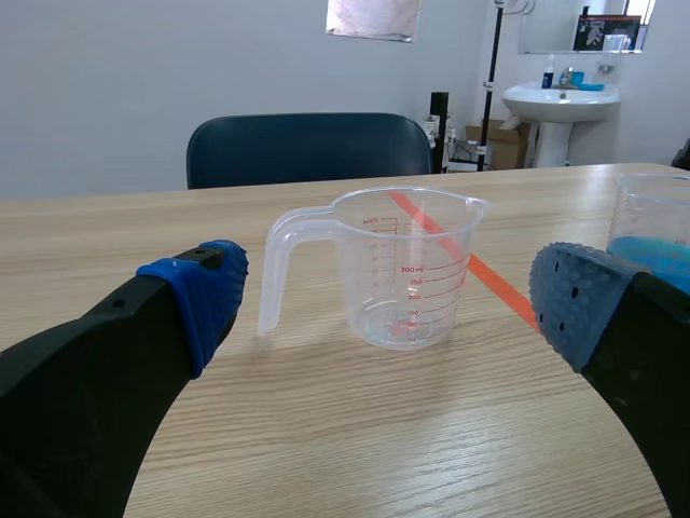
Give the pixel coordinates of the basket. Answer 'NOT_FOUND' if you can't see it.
NOT_FOUND
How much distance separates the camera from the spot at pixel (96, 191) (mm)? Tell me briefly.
Roughly 1461 mm from the viewpoint.
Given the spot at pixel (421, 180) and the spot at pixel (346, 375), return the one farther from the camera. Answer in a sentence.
That would be the spot at pixel (421, 180).
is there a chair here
yep
